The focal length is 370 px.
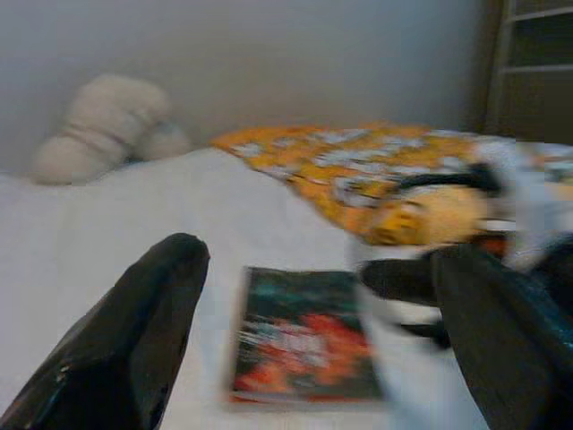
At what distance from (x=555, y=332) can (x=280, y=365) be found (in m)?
0.312

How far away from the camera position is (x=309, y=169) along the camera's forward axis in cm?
92.0

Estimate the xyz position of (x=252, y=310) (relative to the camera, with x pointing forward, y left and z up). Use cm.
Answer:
(41.8, 4.1, -10.8)

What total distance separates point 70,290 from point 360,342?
39.4 centimetres

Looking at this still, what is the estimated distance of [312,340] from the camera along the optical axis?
1.235 feet

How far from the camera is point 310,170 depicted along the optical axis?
2.988ft

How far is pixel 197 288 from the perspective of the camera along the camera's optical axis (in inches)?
3.82

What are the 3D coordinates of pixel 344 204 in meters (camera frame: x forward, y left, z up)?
(0.700, -0.105, 0.021)

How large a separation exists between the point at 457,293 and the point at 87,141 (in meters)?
1.127

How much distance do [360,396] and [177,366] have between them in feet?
0.920

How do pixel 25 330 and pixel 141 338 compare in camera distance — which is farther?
pixel 25 330

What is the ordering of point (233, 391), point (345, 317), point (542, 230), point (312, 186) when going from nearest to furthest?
point (542, 230) < point (233, 391) < point (345, 317) < point (312, 186)

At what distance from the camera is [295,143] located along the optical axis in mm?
1225

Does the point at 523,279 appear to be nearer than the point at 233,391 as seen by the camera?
Yes

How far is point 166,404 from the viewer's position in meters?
0.080

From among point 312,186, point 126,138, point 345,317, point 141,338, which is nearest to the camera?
point 141,338

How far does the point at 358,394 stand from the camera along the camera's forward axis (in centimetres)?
32.4

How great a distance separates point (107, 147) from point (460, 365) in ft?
3.720

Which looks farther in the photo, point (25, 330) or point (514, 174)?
point (25, 330)

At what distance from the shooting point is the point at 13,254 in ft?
2.005

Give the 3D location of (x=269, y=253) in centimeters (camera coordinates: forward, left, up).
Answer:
(56.6, 3.1, -5.9)

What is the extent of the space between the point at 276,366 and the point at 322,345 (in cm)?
5.5

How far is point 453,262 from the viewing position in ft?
0.300
